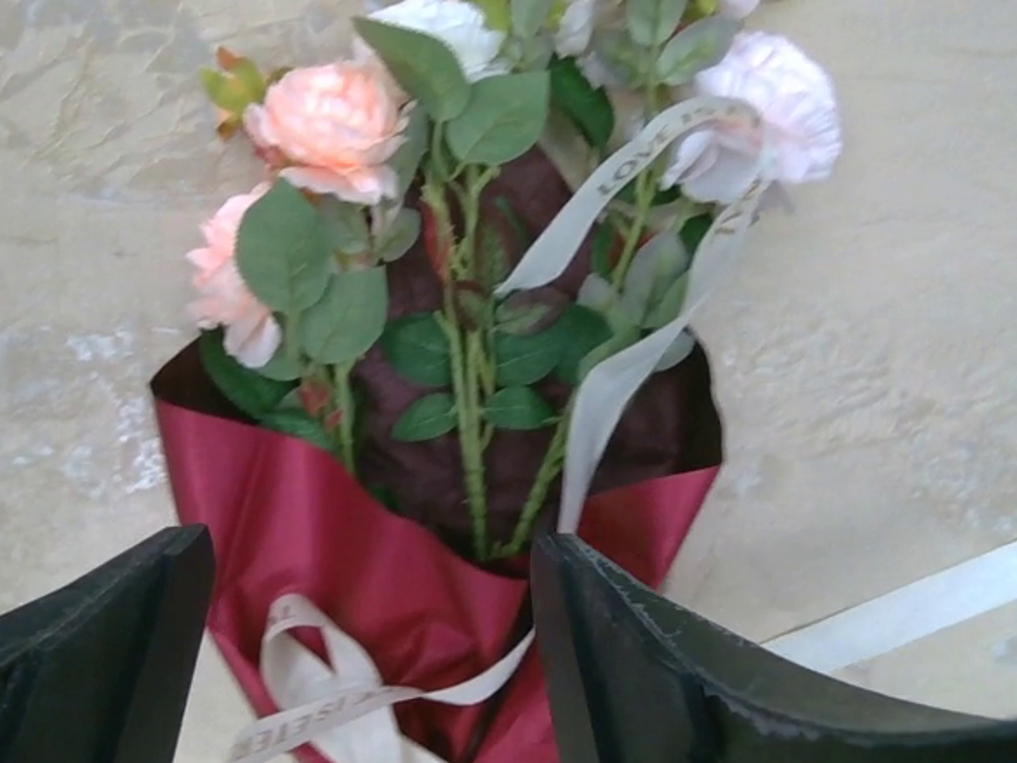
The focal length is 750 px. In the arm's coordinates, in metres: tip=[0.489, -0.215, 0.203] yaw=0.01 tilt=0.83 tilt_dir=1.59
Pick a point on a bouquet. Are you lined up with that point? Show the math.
Bouquet: pixel (432, 398)
Spot straight below the gripper: (394, 471)
Error right in the image ≈ 0.015 m
Error up in the image ≈ 0.032 m
Image right, in the arm's axes = (cos(yaw), sin(yaw)) = (cos(0.01), sin(0.01)) = (1.000, 0.010)
Image up, in the arm's axes = (-sin(yaw), cos(yaw)) = (-0.010, 1.000)
Move = error right × image right + error up × image up = 0.015 × (1.000, 0.010) + 0.032 × (-0.010, 1.000) = (0.015, 0.032) m
Target = tip + move = (0.489, -0.215) + (0.015, 0.032) = (0.504, -0.183) m
Length of the move = √(0.015² + 0.032²) = 0.035 m
Lined up (within 0.02 m)? 0.035 ≥ 0.02, so no
